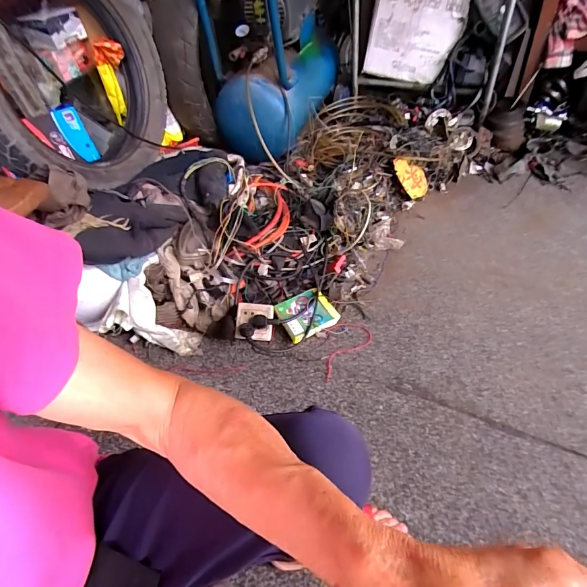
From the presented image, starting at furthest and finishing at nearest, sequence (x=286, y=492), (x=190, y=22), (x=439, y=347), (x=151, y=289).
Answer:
(x=190, y=22)
(x=151, y=289)
(x=439, y=347)
(x=286, y=492)

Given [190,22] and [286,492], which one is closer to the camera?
[286,492]

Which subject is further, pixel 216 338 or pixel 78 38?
pixel 78 38

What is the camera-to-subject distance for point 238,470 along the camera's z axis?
0.248m

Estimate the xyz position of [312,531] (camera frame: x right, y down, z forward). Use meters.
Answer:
(0.010, 0.131, 0.206)

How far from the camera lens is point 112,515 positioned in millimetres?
361

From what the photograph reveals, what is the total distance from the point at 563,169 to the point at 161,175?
4.144 feet

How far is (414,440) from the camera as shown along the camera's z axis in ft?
2.370

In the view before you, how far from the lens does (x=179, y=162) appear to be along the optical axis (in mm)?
1121

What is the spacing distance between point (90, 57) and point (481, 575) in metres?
1.369

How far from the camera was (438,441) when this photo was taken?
71.5cm

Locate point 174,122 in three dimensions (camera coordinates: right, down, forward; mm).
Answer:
(-409, -587, 1300)

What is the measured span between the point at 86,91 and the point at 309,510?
1.350 m

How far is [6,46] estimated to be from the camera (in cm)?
89.9

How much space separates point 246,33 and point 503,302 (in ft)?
3.525

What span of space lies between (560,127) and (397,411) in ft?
4.048

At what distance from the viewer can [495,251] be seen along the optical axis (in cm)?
99.5

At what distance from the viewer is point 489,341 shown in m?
0.844

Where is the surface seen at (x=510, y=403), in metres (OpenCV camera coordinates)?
(0.439, 0.222, 0.749)

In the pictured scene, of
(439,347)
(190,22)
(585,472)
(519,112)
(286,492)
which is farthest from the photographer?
(519,112)

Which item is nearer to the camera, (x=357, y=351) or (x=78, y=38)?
(x=357, y=351)

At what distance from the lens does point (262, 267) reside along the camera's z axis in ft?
3.230

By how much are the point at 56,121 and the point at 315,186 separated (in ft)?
2.372
